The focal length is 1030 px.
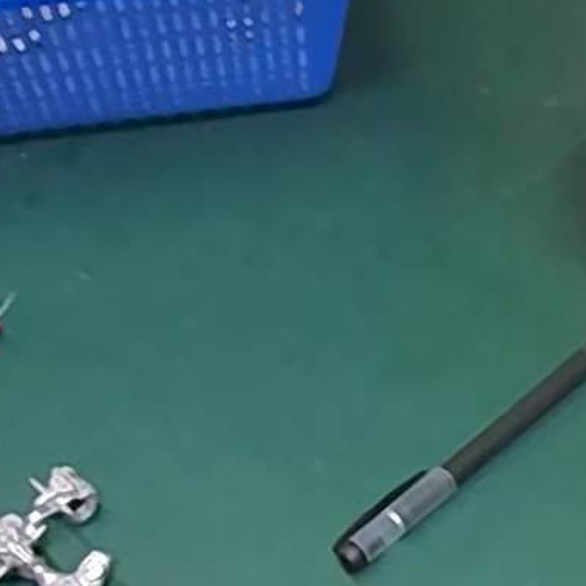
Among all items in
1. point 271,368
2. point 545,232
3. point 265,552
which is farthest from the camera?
point 545,232

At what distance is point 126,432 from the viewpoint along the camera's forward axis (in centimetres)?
35.5

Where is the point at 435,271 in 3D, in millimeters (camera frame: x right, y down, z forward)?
(56, -8, 404)

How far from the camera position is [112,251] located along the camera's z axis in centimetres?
42.0

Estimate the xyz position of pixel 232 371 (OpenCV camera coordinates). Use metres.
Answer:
(-0.021, 0.028, 0.367)

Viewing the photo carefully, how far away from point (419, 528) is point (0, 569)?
126mm

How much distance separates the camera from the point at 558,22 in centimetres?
53.5

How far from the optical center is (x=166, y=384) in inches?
14.38

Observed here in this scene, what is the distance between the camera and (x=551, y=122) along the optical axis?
47.0cm

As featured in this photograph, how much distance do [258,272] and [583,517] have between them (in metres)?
0.16

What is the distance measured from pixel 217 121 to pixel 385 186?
92 mm

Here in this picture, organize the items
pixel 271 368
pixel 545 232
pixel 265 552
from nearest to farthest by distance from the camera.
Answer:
1. pixel 265 552
2. pixel 271 368
3. pixel 545 232

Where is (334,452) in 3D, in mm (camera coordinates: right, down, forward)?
(14, 54, 344)

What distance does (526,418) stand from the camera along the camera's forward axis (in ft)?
1.13

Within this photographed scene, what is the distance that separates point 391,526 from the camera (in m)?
0.31

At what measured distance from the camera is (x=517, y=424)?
0.34 m

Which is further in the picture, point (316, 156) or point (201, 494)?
point (316, 156)

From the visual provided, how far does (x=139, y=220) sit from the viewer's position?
428 millimetres

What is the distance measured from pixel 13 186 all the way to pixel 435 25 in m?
0.22

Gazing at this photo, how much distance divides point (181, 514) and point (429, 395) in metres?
0.10

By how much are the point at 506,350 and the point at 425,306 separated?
0.121 feet
